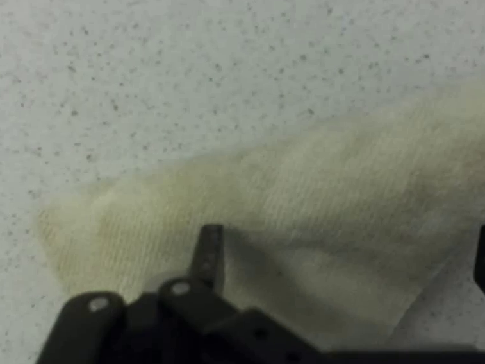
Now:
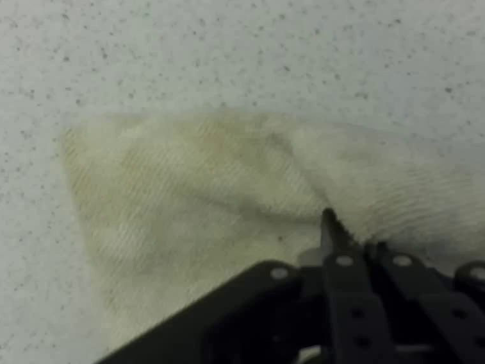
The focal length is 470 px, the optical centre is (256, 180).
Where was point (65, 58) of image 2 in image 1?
[73, 112]
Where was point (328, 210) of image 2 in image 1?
moved
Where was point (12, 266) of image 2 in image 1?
[24, 333]
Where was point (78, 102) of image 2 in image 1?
[89, 157]
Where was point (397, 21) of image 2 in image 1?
[426, 55]
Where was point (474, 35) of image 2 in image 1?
out of view
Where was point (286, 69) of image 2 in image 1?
[309, 111]
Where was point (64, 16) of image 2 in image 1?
[70, 69]
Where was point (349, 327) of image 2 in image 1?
on the gripper
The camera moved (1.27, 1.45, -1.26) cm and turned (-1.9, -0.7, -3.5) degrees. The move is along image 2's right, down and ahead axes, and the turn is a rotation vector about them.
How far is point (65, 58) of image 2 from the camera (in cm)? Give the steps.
Match in image 1: (73, 112)
Lens distortion: small
Without the rotation = (73, 112) rotated by (1.9, 0.7, 3.5) degrees = (84, 85)
Parallax in y = 85 - 58 = 27 px
Pixels from centre = 85 - 180 = -95 px
Depth = (focal length × move down - pixels from centre × move ahead) / parallax = (470 × 1.45 - (-95) × (-1.26)) / 27 = (681.5 - 119.7) / 27 = 561.8 / 27 = 20.8 cm
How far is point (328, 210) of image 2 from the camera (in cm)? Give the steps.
Match in image 1: it moved, so can't triangulate
Depth by eye ≈ 16.6 cm
